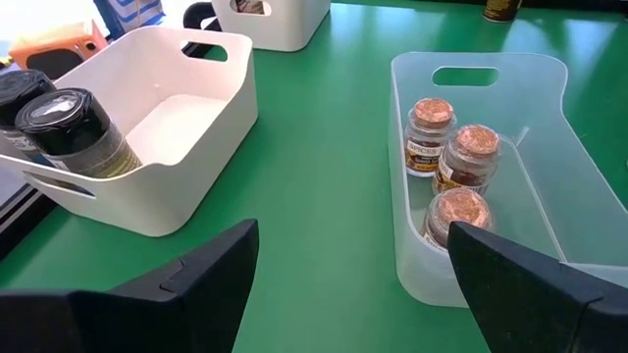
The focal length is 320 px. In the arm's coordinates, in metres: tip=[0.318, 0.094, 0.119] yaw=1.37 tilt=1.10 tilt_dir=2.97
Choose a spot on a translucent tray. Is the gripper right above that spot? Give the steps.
Translucent tray: at (559, 211)
Where the gripper would land: (344, 344)
Error right in the picture ~ 0.169 m
Error up in the picture ~ 0.086 m
Picture right, in the arm's axes = (cos(yaw), sin(yaw)) = (cos(1.37), sin(1.37)) = (0.199, 0.980)
Picture up, in the arm's axes = (-sin(yaw), cos(yaw)) = (-0.980, 0.199)
Move = error right * picture right + error up * picture up = 0.169 * (0.199, 0.980) + 0.086 * (-0.980, 0.199) = (-0.051, 0.183) m
Target = tip + move = (0.318, 0.094) + (-0.051, 0.183) = (0.267, 0.277) m
Length of the move = sqrt((-0.051)**2 + 0.183**2) = 0.190 m
Lined up (within 0.02 m)? 0.190 >= 0.02, so no
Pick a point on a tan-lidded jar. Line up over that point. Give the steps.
Tan-lidded jar: at (430, 126)
Where the gripper would land: (344, 344)
Error right in the picture ~ 0.072 m
Error up in the picture ~ 0.135 m
Picture right, in the arm's axes = (cos(yaw), sin(yaw)) = (cos(1.37), sin(1.37)) = (0.199, 0.980)
Picture up, in the arm's axes = (-sin(yaw), cos(yaw)) = (-0.980, 0.199)
Move = error right * picture right + error up * picture up = 0.072 * (0.199, 0.980) + 0.135 * (-0.980, 0.199) = (-0.118, 0.097) m
Target = tip + move = (0.318, 0.094) + (-0.118, 0.097) = (0.200, 0.191) m
Length of the move = sqrt((-0.118)**2 + 0.097**2) = 0.153 m
Already lined up (within 0.02 m)? 0.153 >= 0.02, so no
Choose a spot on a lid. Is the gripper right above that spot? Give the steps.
Lid: at (64, 121)
Where the gripper would land: (344, 344)
Error right in the picture ~ -0.163 m
Error up in the picture ~ 0.093 m
Picture right, in the arm's axes = (cos(yaw), sin(yaw)) = (cos(1.37), sin(1.37)) = (0.199, 0.980)
Picture up, in the arm's axes = (-sin(yaw), cos(yaw)) = (-0.980, 0.199)
Move = error right * picture right + error up * picture up = -0.163 * (0.199, 0.980) + 0.093 * (-0.980, 0.199) = (-0.124, -0.141) m
Target = tip + move = (0.318, 0.094) + (-0.124, -0.141) = (0.194, -0.047) m
Length of the move = sqrt((-0.124)**2 + (-0.141)**2) = 0.188 m
Lined up (within 0.02 m)? 0.188 >= 0.02, so no
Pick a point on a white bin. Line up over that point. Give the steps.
White bin: at (178, 99)
Where the gripper would land: (344, 344)
Error right in the picture ~ -0.182 m
Error up in the picture ~ 0.262 m
Picture right, in the arm's axes = (cos(yaw), sin(yaw)) = (cos(1.37), sin(1.37)) = (0.199, 0.980)
Picture up, in the arm's axes = (-sin(yaw), cos(yaw)) = (-0.980, 0.199)
Move = error right * picture right + error up * picture up = -0.182 * (0.199, 0.980) + 0.262 * (-0.980, 0.199) = (-0.293, -0.126) m
Target = tip + move = (0.318, 0.094) + (-0.293, -0.126) = (0.025, -0.032) m
Length of the move = sqrt((-0.293)**2 + (-0.126)**2) = 0.319 m
Already lined up (within 0.02 m)? 0.319 >= 0.02, so no
